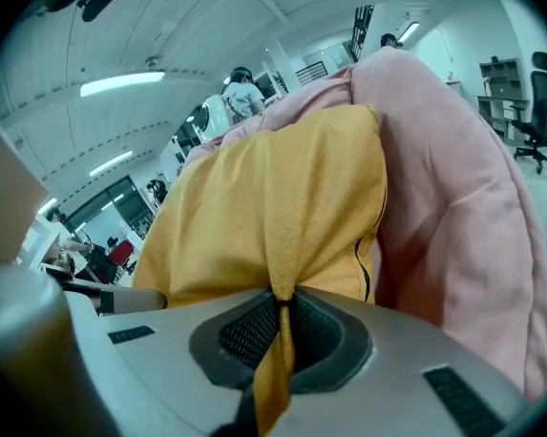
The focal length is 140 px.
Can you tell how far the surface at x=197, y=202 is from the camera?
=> That's 6.0in.
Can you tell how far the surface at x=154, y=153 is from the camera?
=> That's 156.3in.
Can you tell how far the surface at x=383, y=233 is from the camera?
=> That's 7.5in.
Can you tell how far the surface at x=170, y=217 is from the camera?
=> That's 6.3in.
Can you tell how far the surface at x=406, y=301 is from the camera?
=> That's 5.4in.
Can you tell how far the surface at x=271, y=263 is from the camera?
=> That's 4.0in.
